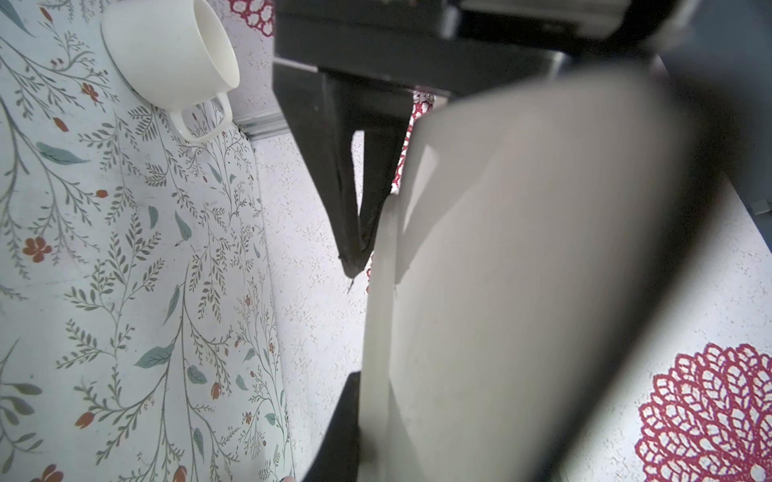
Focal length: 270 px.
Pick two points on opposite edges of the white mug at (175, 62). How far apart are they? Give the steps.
Real size ≈ 11.5 cm
Edge pixels: (133, 87), (226, 33)
Size in pixels = √((226 − 133)² + (87 − 33)²) = 108 px
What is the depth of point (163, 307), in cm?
25.5
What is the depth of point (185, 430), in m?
0.25
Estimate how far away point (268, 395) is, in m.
0.41
